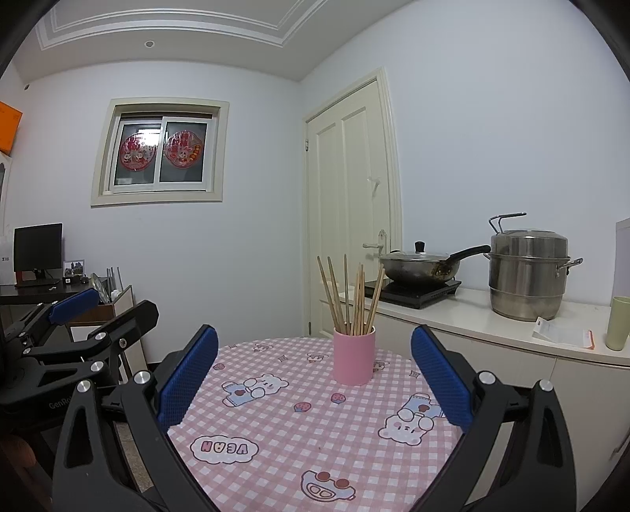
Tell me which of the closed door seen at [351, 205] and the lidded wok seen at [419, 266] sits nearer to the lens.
lidded wok
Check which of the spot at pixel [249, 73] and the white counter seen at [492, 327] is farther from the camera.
spot at pixel [249, 73]
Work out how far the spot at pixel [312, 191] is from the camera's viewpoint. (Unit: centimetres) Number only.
186.3
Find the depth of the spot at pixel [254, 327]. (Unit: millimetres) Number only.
1837
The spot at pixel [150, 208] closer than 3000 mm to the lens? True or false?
true
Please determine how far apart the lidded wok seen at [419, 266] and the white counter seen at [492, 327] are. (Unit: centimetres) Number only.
31.9
